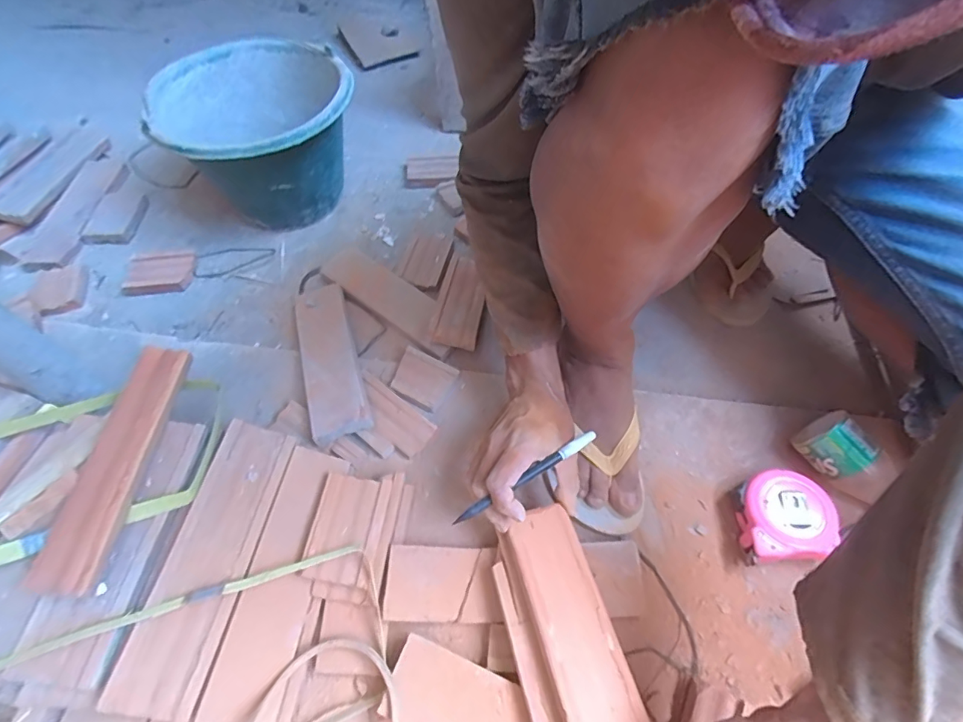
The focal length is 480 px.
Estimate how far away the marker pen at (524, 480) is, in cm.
42.7
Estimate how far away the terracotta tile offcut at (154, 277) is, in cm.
67.0
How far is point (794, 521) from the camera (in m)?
0.455
